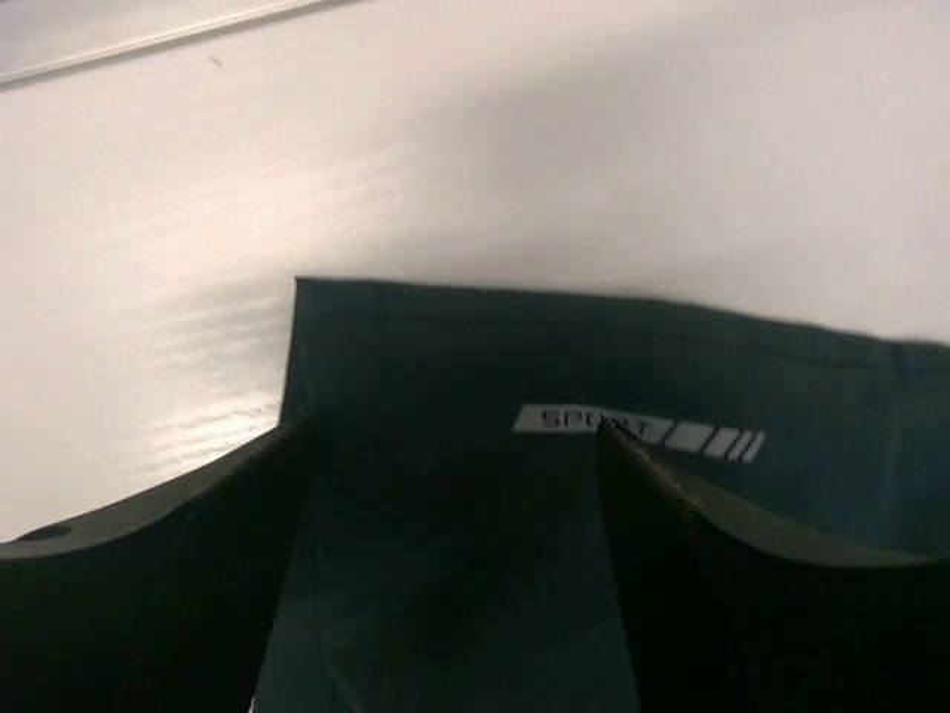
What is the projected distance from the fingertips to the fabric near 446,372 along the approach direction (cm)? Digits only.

0.8

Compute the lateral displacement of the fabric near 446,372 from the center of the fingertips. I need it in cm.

left: 0.1

